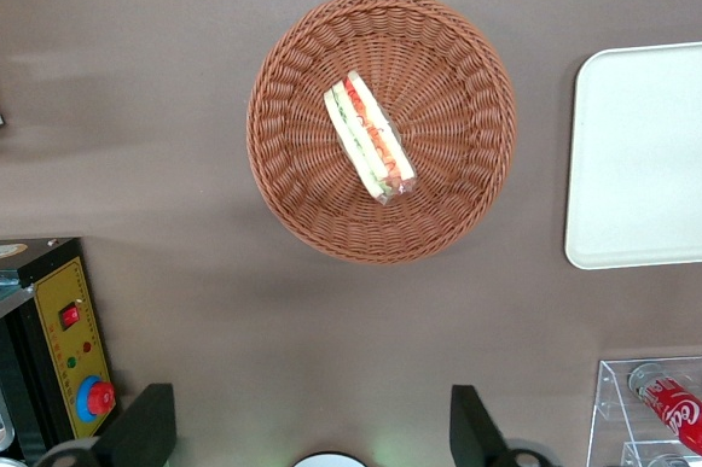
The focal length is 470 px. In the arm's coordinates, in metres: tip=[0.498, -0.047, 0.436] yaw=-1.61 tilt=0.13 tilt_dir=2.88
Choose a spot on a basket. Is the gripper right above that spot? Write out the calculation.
Basket: at (429, 66)
Going straight down, the gripper lands at: (348, 184)
Error right in the picture ≈ 0.092 m
Error up in the picture ≈ 0.133 m
Picture right, in the arm's axes = (cos(yaw), sin(yaw)) = (cos(-1.61), sin(-1.61)) = (-0.039, -0.999)
Picture up, in the arm's axes = (-sin(yaw), cos(yaw)) = (0.999, -0.039)
Move = error right · picture right + error up · picture up = 0.092 · (-0.039, -0.999) + 0.133 · (0.999, -0.039) = (0.129, -0.097) m
New position = tip + move = (0.498, -0.047) + (0.129, -0.097) = (0.627, -0.144) m
Length of the move = √(0.129² + (-0.097)²) = 0.161 m
Lined up (within 0.02 m)? 0.161 ≥ 0.02, so no
